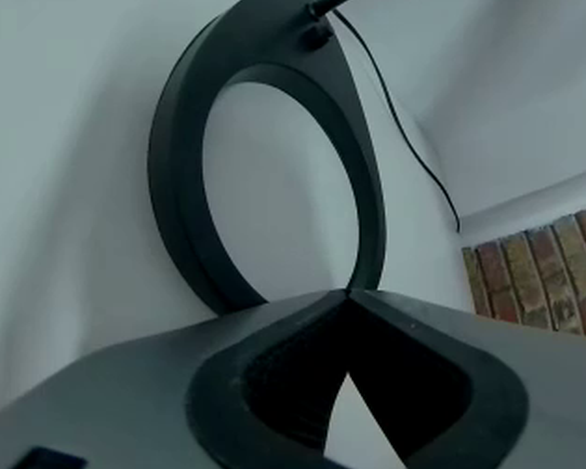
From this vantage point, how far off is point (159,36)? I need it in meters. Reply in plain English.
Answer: Measured from the camera, point (159,36) is 0.087 m away.
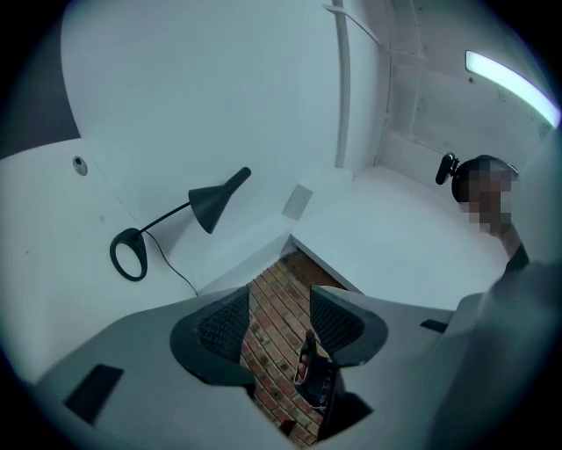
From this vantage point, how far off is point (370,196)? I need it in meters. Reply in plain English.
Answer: Measured from the camera, point (370,196) is 0.963 m away.
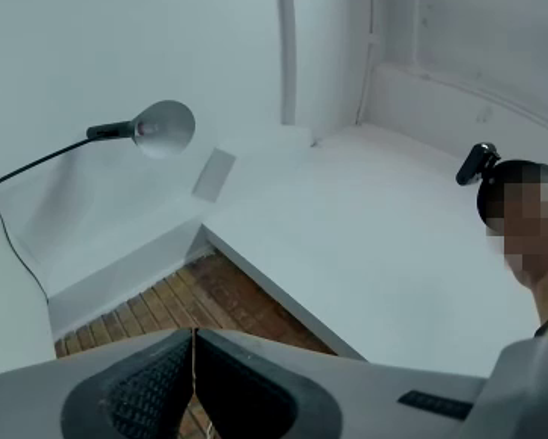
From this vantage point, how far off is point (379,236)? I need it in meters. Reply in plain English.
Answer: Measured from the camera, point (379,236) is 0.853 m away.
